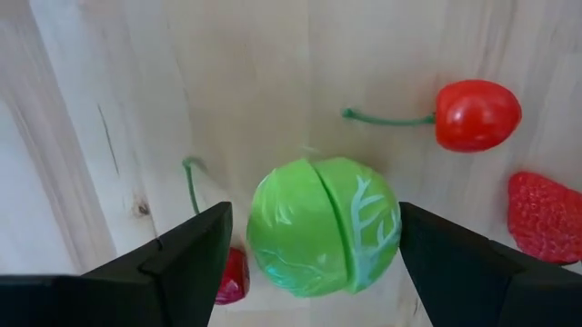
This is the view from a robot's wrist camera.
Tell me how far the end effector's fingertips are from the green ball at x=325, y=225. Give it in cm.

1.9cm

